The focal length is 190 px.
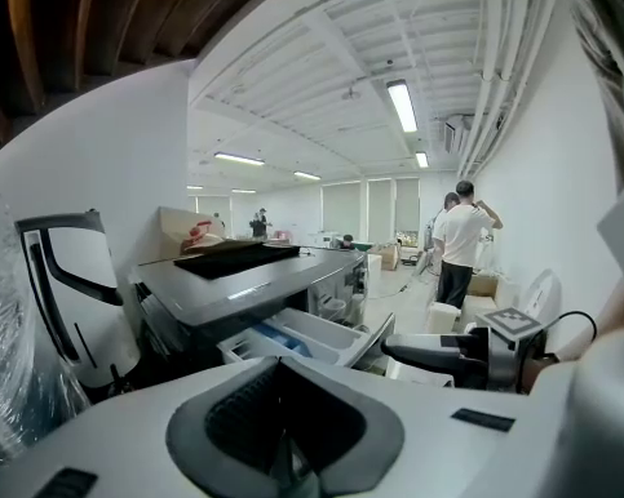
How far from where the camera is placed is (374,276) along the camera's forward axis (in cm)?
369.3

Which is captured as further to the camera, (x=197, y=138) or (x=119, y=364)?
(x=197, y=138)

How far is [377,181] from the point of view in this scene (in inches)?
197.42

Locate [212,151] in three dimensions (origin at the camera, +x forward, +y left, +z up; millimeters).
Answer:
(3223, 1824, 1906)

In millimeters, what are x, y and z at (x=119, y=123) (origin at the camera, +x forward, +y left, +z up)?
(812, 1240, 901)

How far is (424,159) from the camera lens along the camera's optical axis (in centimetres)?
398.5

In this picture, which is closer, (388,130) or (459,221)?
(459,221)

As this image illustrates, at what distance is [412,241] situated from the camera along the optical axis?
5153 mm

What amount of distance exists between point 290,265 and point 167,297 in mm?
293

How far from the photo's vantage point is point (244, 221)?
545.9 cm

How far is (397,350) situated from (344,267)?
0.297 metres

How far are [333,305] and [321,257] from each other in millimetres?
186

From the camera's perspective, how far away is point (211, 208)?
5.282 m

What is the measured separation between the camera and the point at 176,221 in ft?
4.127

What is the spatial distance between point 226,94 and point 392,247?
15.103ft

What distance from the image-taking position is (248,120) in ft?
8.052

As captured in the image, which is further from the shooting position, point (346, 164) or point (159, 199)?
point (346, 164)
